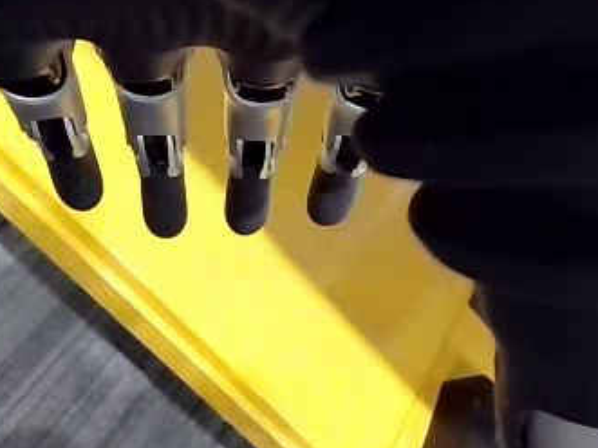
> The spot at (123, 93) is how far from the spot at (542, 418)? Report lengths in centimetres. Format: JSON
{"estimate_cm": 12.2}
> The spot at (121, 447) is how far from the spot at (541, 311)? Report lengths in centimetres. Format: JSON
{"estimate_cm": 57.7}
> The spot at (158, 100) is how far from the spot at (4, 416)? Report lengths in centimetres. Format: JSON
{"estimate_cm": 48.8}
